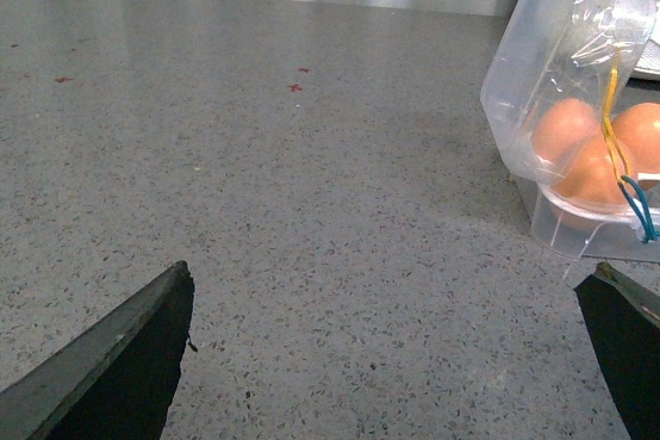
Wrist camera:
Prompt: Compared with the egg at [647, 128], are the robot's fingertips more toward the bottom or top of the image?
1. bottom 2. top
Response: 1

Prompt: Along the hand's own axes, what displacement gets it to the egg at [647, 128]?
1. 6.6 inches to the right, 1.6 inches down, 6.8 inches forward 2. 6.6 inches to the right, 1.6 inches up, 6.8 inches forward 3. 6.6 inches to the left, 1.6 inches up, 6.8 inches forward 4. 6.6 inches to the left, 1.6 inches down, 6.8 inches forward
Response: 1

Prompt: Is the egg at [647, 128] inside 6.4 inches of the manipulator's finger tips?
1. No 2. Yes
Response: 1

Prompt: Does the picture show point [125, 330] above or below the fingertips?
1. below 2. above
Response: 1

